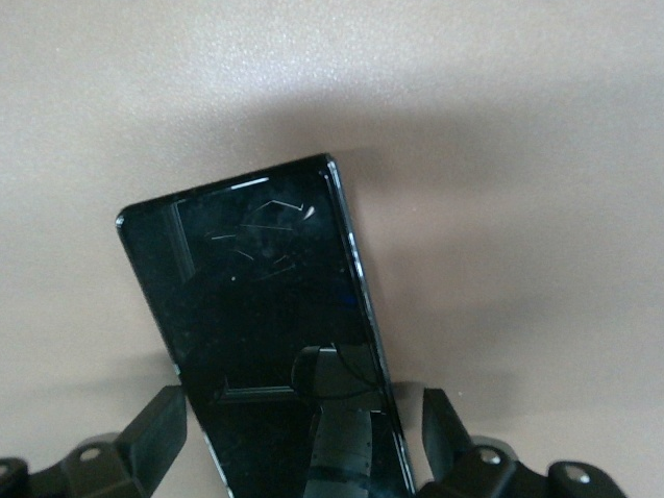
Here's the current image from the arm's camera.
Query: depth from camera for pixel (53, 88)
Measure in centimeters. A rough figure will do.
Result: 12 cm
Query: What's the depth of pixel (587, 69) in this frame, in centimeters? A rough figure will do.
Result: 11 cm
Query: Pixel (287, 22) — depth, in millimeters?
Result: 115 mm
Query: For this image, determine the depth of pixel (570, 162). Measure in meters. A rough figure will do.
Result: 0.12 m
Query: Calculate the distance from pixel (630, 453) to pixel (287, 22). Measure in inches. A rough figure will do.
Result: 8 in
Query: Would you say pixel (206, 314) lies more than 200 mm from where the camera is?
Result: No
